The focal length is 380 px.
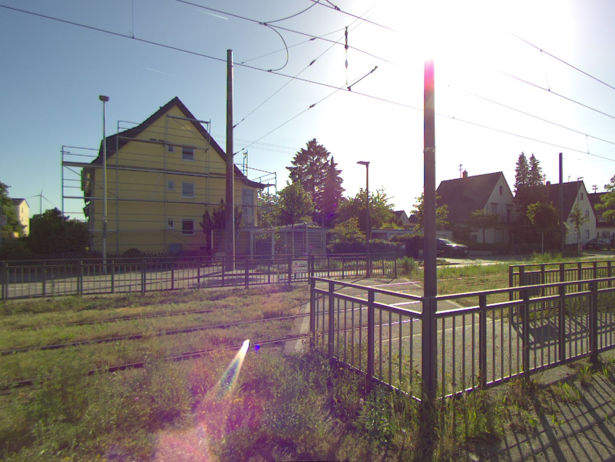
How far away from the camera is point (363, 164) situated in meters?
15.4

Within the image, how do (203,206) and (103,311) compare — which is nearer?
(103,311)

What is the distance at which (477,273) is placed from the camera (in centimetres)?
1561

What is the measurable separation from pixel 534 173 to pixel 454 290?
136ft

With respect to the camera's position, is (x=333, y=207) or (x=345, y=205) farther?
(x=333, y=207)

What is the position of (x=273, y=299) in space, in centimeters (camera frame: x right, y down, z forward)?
(-85, 166, 960)

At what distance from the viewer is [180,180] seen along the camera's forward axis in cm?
2922

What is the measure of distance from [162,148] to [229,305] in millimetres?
22805

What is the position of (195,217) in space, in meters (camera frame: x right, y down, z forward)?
(-8.62, -0.99, 29.55)

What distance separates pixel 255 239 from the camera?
28.0 meters

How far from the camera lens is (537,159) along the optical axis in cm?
4431

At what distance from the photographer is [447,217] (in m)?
46.3

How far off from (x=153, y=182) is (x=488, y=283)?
24021 millimetres

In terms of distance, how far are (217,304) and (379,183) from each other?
60.5 metres

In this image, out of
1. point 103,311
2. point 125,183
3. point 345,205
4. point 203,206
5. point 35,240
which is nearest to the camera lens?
point 103,311

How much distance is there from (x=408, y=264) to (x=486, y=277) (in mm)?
3334

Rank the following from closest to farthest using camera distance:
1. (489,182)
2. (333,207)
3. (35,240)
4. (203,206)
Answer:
(35,240)
(203,206)
(489,182)
(333,207)

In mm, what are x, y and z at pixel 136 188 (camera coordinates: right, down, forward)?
(-12238, -2929, 27457)

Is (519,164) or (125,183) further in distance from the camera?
(519,164)

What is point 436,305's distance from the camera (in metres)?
3.14

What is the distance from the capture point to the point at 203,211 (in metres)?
29.8

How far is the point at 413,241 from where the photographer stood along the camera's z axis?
103 feet

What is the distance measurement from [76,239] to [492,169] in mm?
44453
